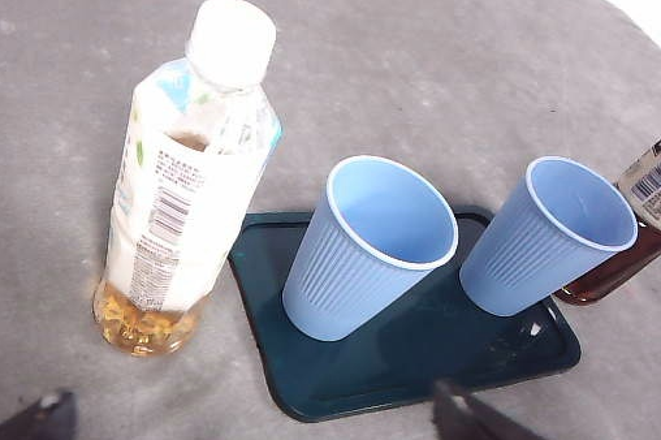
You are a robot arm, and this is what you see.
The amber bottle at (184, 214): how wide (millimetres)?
59 mm

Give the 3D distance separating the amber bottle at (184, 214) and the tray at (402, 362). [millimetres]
221 mm

